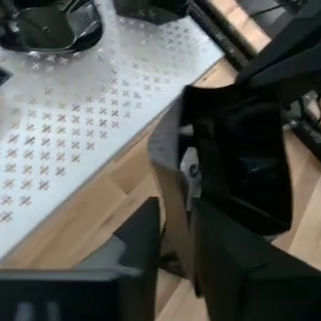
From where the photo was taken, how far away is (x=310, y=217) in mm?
542

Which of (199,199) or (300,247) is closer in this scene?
(199,199)

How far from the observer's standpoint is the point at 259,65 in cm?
12.5

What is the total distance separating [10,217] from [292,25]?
18.9 cm

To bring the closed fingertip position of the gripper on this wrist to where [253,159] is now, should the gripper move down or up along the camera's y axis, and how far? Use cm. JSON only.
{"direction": "up", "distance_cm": 2.1}

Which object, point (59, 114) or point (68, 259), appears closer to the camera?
point (59, 114)

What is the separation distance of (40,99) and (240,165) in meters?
0.163

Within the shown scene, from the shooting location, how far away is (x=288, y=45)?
12.2 cm

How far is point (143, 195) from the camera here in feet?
1.321

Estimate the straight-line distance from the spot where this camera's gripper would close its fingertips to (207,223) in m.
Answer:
0.027

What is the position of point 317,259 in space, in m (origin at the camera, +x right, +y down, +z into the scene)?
(0.277, 0.176, 0.512)

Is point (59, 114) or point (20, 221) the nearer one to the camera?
point (20, 221)

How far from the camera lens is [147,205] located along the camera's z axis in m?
0.096

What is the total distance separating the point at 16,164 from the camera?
19.6 centimetres

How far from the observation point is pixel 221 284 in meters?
0.072

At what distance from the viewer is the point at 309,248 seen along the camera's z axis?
513 mm

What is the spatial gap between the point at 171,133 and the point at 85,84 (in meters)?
0.157

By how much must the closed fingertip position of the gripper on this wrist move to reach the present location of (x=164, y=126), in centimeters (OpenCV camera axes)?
(-0.6, -3.3, 0.4)

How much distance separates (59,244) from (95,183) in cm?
8.9

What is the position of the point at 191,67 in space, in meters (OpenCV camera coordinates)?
(0.033, -0.100, 0.311)

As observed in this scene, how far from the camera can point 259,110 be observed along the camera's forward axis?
130 millimetres

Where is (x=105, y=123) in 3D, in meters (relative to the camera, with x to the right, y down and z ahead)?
(-0.046, -0.031, 0.239)

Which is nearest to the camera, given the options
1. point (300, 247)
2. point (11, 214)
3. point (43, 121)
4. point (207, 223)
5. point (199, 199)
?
point (207, 223)

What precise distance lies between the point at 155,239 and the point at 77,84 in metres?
0.197

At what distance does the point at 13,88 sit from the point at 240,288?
21.4cm

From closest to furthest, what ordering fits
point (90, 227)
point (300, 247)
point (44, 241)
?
1. point (44, 241)
2. point (90, 227)
3. point (300, 247)

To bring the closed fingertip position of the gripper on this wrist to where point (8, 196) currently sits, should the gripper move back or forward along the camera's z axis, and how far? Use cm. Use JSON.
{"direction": "forward", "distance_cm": 7.7}
